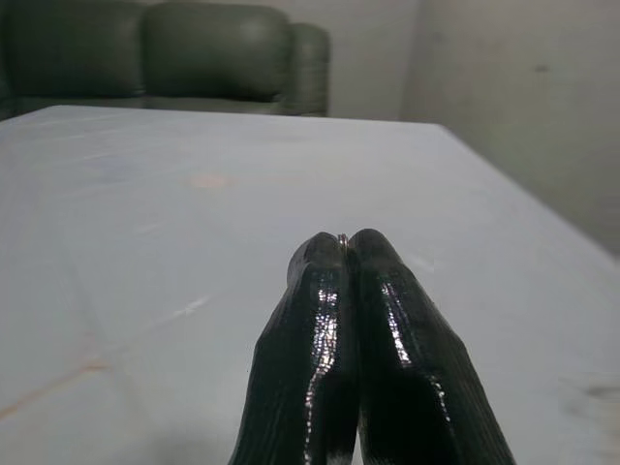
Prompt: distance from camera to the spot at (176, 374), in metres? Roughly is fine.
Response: 0.20 m

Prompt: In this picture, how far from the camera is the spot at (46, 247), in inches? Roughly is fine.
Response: 12 in

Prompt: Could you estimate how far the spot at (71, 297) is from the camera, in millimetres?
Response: 247 mm

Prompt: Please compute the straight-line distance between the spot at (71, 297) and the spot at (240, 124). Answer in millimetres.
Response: 679 mm

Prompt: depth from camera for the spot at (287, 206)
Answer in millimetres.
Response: 398 mm

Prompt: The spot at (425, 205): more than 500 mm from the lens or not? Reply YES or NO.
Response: NO

